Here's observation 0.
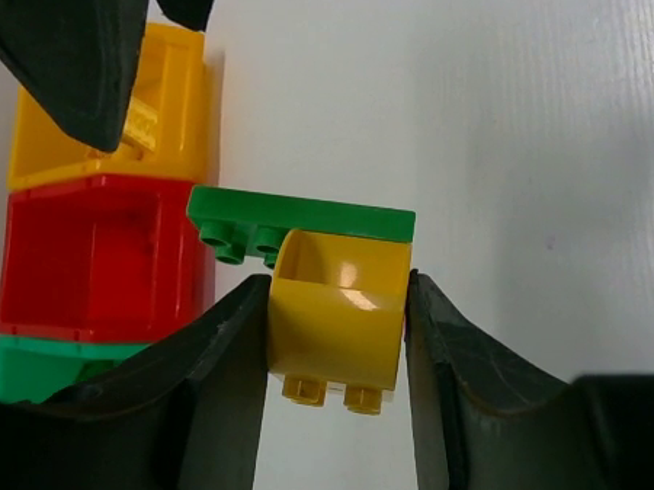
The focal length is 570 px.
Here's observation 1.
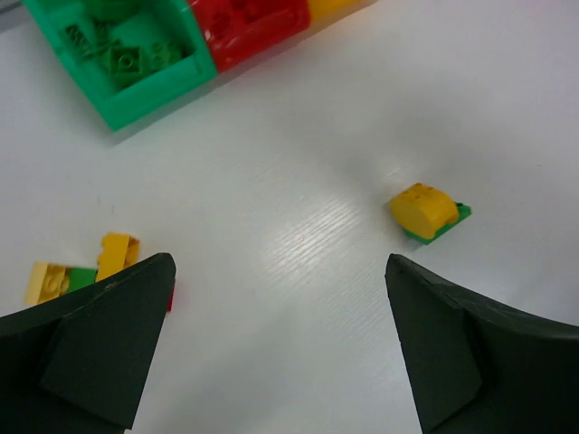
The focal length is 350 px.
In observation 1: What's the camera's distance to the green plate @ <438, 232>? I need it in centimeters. ~34.1 centimetres
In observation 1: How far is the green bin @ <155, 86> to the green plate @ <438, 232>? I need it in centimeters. ~30.7 centimetres
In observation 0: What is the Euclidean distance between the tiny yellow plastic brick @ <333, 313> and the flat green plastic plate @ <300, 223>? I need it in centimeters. ~3.3 centimetres
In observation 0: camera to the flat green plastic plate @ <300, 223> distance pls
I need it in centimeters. ~15.4 centimetres
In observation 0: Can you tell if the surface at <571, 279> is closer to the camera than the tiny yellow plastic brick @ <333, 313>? No
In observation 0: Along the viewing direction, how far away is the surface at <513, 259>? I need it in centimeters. ~30.8 centimetres
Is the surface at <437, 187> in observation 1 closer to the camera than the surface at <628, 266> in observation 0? No
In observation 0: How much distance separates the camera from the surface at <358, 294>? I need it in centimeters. ~13.2 centimetres
